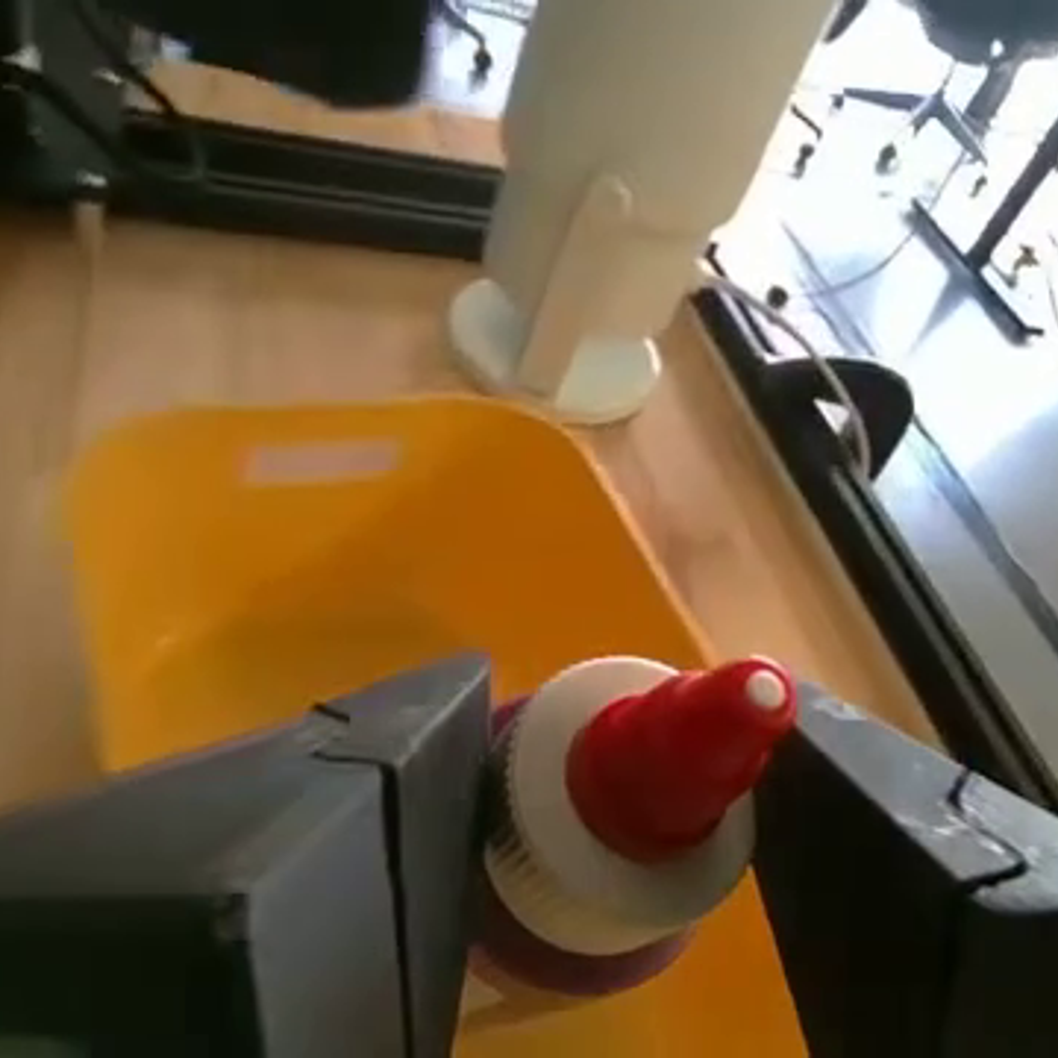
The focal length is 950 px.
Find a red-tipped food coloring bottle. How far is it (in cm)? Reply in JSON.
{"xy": [639, 794], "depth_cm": 8.2}
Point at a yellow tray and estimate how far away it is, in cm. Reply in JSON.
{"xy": [312, 574], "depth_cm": 29.8}
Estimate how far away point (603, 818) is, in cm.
8.5
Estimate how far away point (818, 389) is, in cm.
45.7
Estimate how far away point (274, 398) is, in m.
0.38
